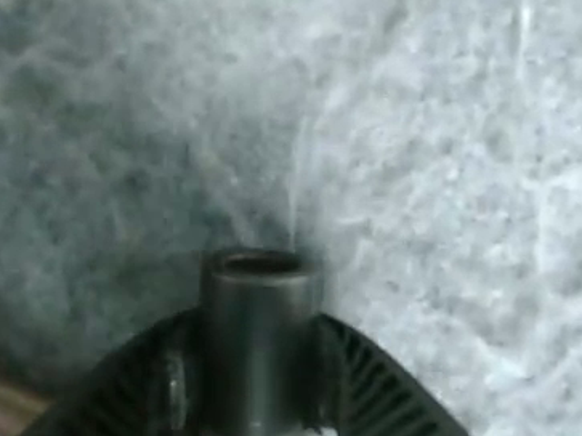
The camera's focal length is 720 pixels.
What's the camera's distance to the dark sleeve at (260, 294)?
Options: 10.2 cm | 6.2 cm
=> 10.2 cm
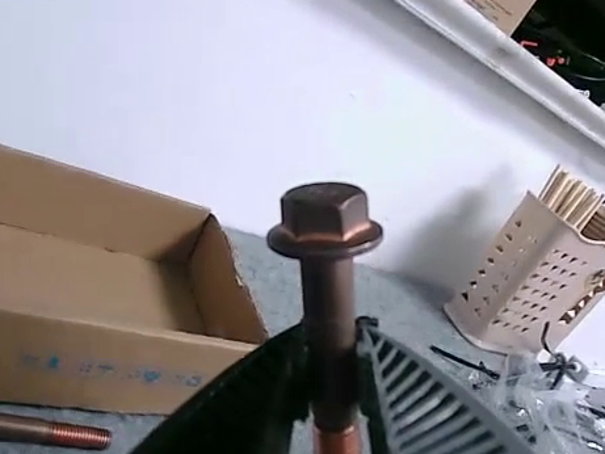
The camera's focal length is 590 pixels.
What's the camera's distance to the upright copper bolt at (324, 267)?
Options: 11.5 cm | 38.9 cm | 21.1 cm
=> 11.5 cm
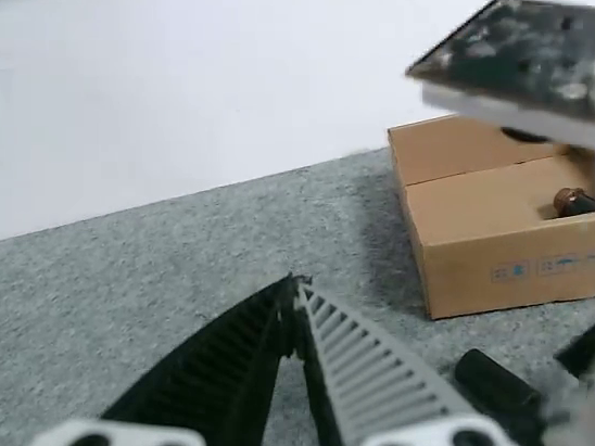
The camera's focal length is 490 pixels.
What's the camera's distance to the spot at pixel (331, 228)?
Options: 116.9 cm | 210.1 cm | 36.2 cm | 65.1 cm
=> 36.2 cm
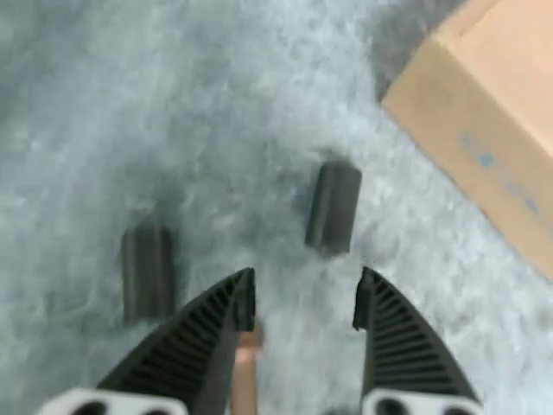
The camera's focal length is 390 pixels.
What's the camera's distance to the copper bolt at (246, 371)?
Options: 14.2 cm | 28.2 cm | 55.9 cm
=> 14.2 cm
